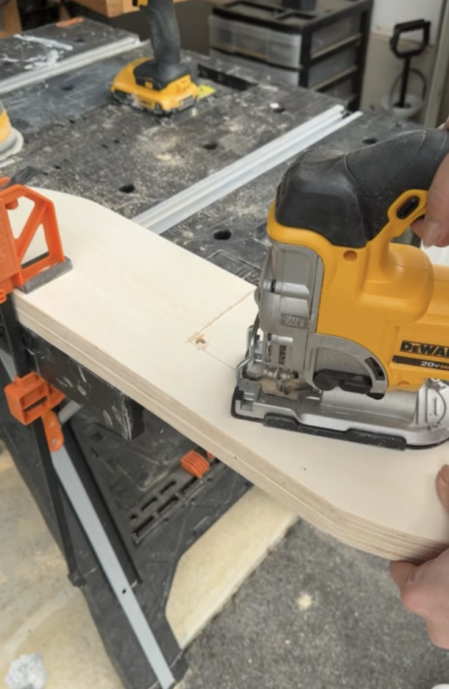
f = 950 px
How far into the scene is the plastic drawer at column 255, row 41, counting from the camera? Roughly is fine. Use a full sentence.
The plastic drawer at column 255, row 41 appears at a camera distance of 10 feet.
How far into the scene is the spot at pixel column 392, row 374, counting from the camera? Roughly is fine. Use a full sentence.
The range from the camera to the spot at pixel column 392, row 374 is 5 feet.
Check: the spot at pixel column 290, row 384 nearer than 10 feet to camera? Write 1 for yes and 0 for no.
1
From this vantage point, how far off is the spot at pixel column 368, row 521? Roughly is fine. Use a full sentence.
The spot at pixel column 368, row 521 has a depth from the camera of 5 feet.
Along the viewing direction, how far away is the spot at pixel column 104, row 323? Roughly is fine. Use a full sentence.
The range from the camera to the spot at pixel column 104, row 323 is 6 feet.
